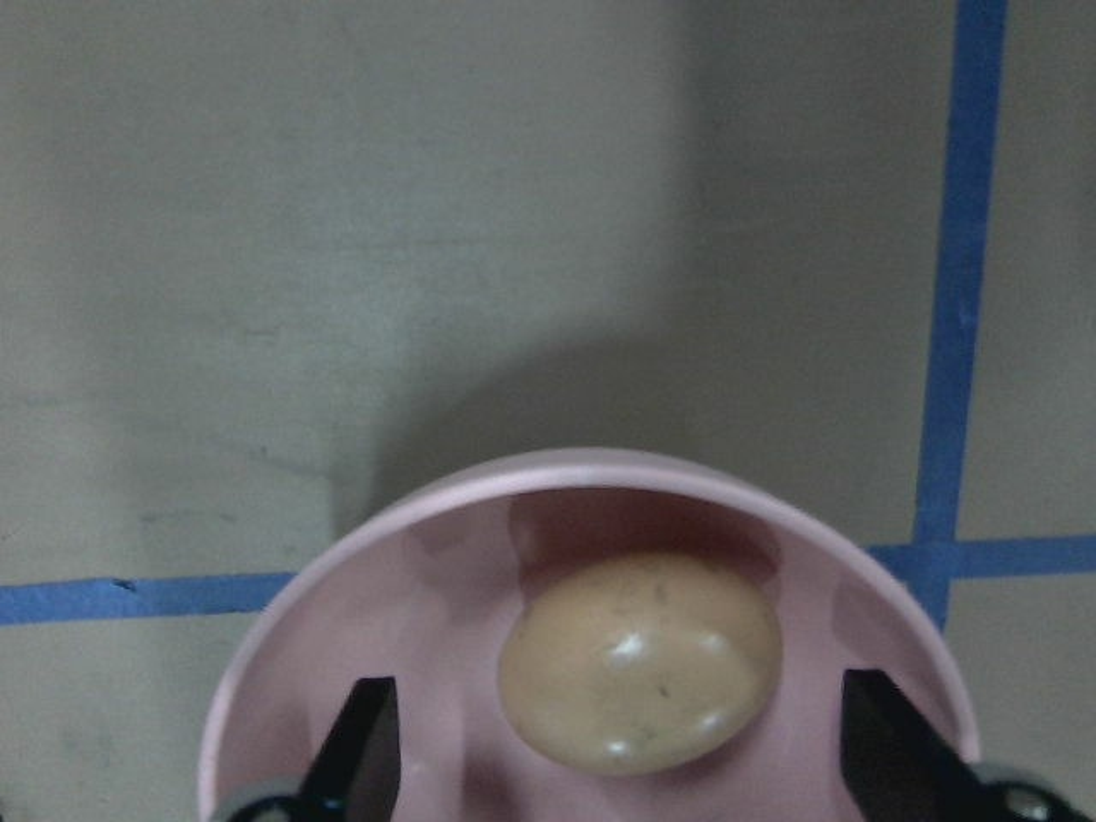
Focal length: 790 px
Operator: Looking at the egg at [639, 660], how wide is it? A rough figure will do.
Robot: 2 inches.
